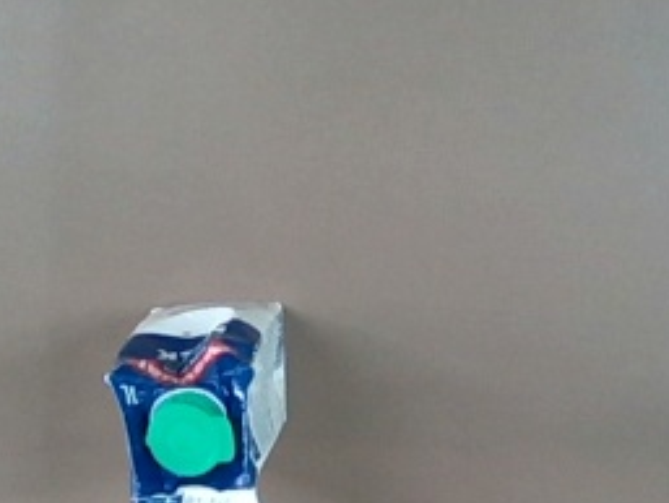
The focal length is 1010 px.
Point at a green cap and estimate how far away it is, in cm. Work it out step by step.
Position in the image: (191, 433)
Opposite edges: (169, 395), (208, 472)
Span in the image = sqrt((208 - 169)^2 + (472 - 395)^2) = 86 px
Real span ≈ 3.4 cm
Depth = focal length * real span / span in the image = 1010 * 3.4 / 86 = 39.9 cm
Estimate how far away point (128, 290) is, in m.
0.57
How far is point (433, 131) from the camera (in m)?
0.55
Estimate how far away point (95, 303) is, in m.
0.57
